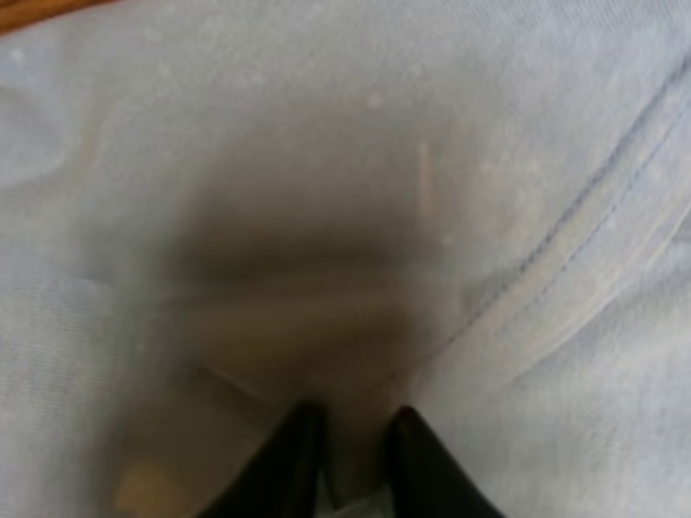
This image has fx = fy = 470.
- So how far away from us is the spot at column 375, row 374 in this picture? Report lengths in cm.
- 9.6 cm.
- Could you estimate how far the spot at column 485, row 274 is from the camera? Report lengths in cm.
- 9.6 cm.
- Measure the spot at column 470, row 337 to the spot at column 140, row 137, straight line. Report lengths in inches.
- 3.2 in.
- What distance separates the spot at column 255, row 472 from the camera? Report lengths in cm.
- 6.6 cm.
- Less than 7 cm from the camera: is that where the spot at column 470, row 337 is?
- No.
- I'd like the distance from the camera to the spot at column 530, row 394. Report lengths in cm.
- 9.7 cm.
